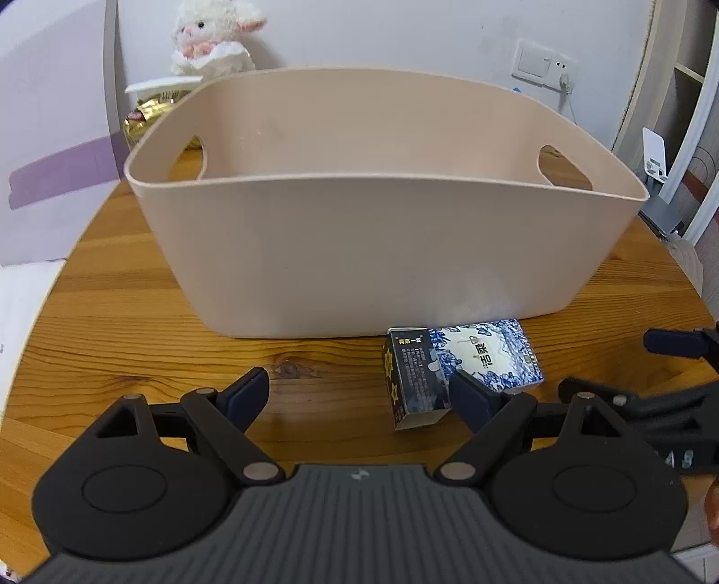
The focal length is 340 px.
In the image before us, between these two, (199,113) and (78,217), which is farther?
(78,217)

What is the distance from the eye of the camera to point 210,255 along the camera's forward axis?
0.436 feet

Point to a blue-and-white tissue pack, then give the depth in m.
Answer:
(490,353), 0.179 m

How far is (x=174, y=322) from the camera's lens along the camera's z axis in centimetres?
20.6

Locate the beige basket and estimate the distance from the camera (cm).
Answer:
(360, 251), 13.7 cm

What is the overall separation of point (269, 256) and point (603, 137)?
962mm

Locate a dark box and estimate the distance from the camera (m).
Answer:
(411, 377), 0.166 m

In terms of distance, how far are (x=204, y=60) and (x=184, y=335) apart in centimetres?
42.0

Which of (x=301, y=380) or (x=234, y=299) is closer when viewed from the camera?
(x=234, y=299)

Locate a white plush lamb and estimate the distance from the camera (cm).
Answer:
[213,39], 36.3 cm

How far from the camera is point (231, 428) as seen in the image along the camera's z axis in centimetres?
7.5

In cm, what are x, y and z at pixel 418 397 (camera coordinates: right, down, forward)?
(2.8, 5.2, 15.9)

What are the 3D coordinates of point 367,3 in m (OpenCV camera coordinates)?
(0.011, -0.512, 0.432)

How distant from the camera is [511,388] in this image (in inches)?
6.62

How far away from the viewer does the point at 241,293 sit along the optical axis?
0.15m

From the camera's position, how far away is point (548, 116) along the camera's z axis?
236 millimetres

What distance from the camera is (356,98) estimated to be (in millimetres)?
265

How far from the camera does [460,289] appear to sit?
6.57 inches

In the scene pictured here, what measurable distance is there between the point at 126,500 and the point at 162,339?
0.18 meters

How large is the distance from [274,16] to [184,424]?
0.64 m

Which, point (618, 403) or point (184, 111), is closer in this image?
point (618, 403)
